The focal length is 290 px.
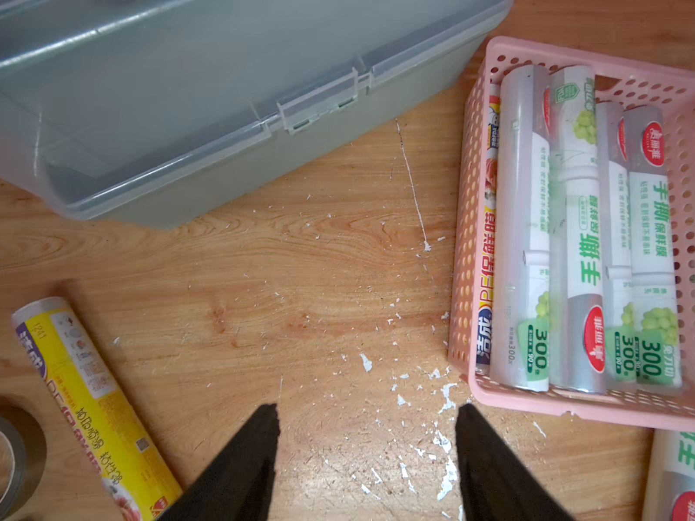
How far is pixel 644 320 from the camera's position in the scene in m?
0.288

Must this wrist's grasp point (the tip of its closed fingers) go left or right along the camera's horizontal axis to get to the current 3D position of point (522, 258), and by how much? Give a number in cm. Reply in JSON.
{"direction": "right", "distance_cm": 15.5}

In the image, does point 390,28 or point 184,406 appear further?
point 184,406

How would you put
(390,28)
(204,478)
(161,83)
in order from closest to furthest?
1. (204,478)
2. (161,83)
3. (390,28)

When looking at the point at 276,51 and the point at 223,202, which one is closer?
the point at 276,51

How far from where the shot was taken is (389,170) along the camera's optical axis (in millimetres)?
354

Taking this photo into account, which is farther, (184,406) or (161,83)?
(184,406)

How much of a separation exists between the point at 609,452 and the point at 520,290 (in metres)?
0.225

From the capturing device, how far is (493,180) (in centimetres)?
31.0

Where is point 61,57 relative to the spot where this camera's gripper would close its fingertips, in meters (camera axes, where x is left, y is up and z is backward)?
(0.144, 0.140, -0.050)

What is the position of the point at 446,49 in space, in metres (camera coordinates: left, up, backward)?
(-0.093, 0.185, -0.263)

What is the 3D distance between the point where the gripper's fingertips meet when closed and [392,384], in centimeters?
23.9

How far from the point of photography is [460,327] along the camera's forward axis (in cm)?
29.0

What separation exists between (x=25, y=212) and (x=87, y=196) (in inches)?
7.84

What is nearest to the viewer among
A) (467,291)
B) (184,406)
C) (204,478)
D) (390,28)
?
(204,478)

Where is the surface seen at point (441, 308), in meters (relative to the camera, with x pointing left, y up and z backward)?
(-0.109, -0.051, -0.331)

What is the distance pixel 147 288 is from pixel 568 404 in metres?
0.420

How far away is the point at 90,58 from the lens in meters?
0.152

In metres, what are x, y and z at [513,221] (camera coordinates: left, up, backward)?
(-0.156, 0.035, -0.265)

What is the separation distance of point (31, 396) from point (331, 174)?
1.230 feet

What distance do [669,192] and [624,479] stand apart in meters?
0.304

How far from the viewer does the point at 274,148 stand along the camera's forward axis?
0.272m

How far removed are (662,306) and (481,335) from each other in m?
0.194

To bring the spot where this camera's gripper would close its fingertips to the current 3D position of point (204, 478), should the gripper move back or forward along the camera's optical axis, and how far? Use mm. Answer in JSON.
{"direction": "back", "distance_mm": 28}

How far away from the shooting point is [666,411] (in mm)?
242

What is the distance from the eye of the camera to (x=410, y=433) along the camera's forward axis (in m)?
0.312

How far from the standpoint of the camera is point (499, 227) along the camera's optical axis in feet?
0.932
